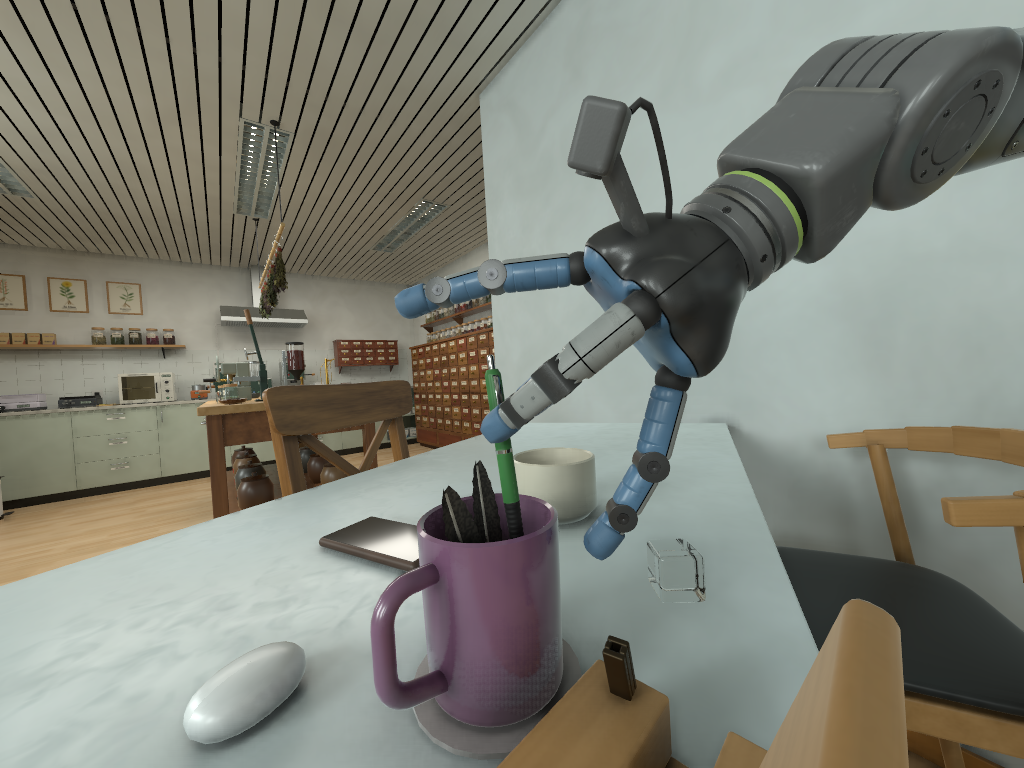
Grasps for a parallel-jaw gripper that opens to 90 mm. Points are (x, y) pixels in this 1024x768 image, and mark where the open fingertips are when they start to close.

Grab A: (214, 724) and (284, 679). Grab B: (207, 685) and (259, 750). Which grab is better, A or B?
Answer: B

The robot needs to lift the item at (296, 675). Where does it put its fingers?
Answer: [[153, 758], [325, 657]]

